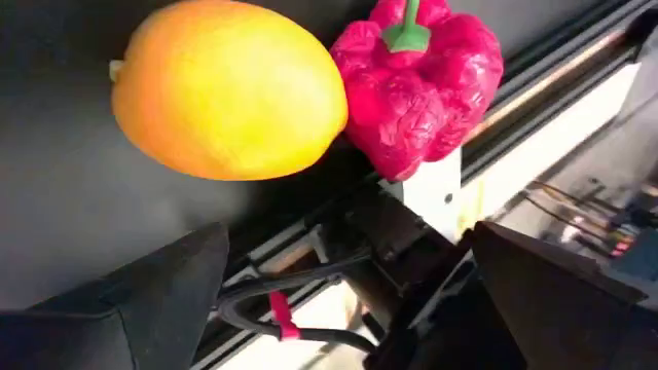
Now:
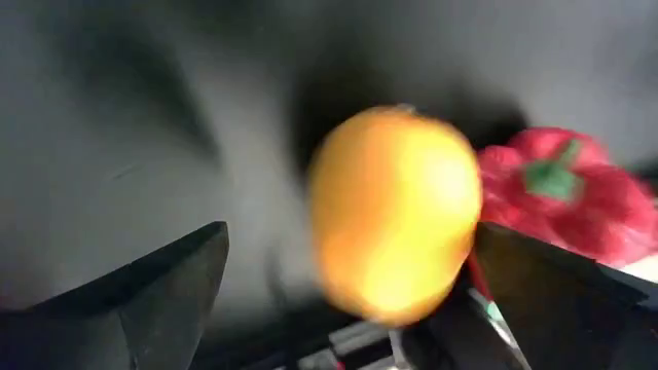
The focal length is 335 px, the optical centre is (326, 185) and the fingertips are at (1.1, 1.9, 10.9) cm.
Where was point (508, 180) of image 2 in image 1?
[373, 47]
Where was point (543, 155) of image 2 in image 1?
[399, 18]
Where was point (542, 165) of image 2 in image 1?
[399, 26]
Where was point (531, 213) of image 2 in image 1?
[397, 70]
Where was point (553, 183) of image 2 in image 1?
[412, 37]
